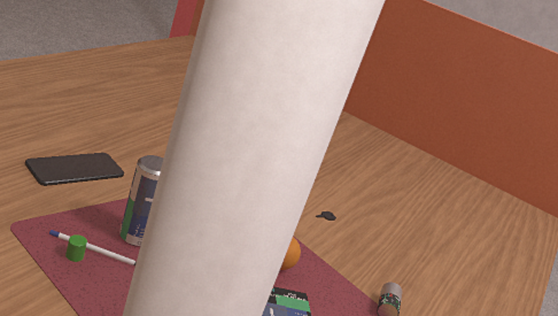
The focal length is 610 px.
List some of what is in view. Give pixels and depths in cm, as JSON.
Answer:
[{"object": "phone", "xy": [74, 168], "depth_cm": 102.6}, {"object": "battery", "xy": [389, 301], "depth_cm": 94.7}, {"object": "cylinder", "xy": [76, 248], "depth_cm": 82.1}]

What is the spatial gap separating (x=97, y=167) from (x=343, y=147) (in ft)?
2.198

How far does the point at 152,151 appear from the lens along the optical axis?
1.188 meters

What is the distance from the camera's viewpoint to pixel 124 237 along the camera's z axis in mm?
901

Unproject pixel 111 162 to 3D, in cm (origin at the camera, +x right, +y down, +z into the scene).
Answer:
(-30.0, 0.8, 108.4)

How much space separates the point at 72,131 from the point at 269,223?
38.09 inches

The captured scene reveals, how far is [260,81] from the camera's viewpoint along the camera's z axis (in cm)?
23.9

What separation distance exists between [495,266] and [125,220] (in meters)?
0.744

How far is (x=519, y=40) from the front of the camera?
1.512 meters

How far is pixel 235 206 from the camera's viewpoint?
0.262 meters

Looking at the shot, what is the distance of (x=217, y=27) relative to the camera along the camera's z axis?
243 millimetres

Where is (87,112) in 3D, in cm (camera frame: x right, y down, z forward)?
(-39.5, -9.5, 124.4)

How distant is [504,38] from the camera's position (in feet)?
5.006

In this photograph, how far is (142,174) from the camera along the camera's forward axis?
85.3cm
